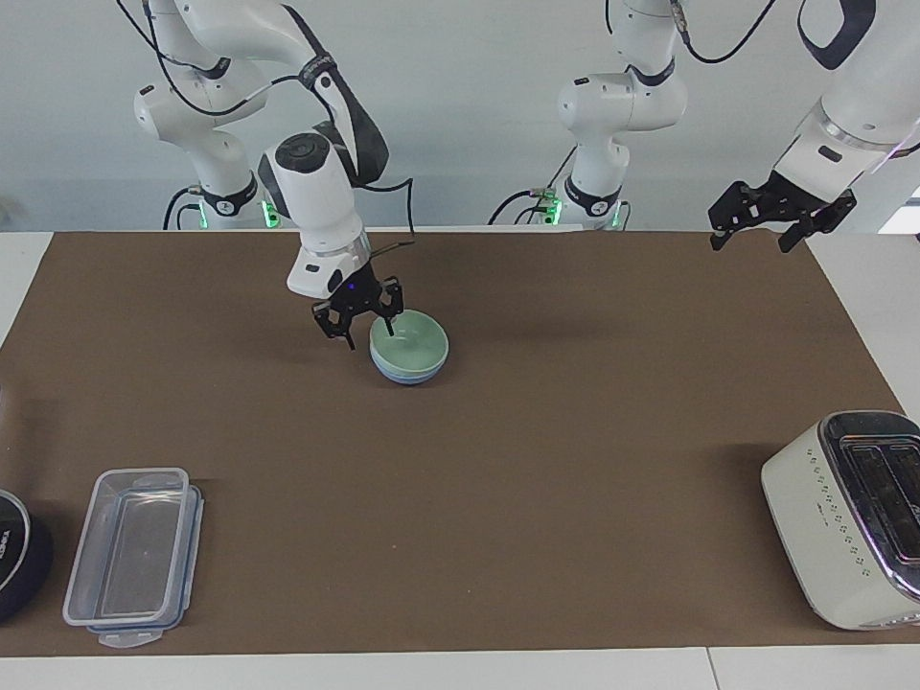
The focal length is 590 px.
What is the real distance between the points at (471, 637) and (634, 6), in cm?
102.9
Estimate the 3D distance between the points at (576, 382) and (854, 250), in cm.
73.1
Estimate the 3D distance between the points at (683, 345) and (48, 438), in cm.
110.6
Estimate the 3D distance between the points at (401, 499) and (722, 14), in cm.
149.1
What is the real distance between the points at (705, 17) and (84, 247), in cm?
160.9
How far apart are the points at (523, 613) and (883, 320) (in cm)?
92.3
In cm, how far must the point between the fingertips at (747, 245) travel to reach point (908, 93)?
27.0
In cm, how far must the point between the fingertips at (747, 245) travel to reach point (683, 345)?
34.7
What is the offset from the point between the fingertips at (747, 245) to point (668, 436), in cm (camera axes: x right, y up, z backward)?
-1.3, -28.0, -20.9
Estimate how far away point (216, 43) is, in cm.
77.3
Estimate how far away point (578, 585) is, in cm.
84.0
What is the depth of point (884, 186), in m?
2.029
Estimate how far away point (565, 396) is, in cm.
101.9
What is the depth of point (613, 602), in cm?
82.6
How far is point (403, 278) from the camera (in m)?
1.171
